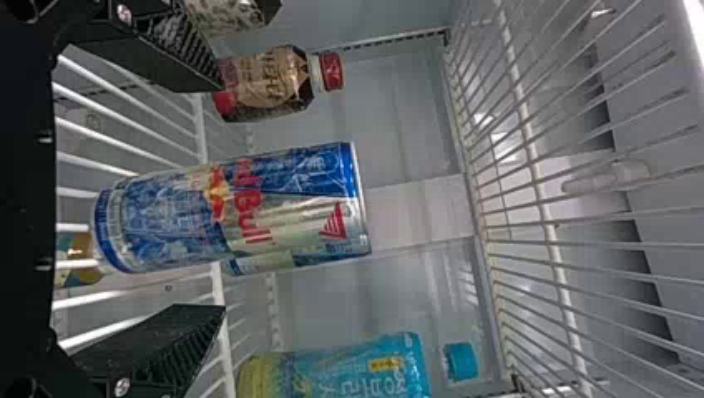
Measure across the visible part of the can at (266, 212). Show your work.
Real size ≈ 12.9 cm
Endpoints: (97, 241), (362, 197)
Apparent size = √((362 - 97)² + (241 - 197)²) = 269 px
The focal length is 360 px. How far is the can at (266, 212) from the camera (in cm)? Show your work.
Distance from the camera = focal length · real size / apparent size = 360 · 12.9 / 269 = 17.3 cm
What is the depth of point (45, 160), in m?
0.080
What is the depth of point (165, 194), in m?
0.174
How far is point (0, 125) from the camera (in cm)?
7.1
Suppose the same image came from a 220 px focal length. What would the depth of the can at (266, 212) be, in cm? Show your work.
Distance from the camera = focal length · real size / apparent size = 220 · 12.9 / 269 = 10.6 cm
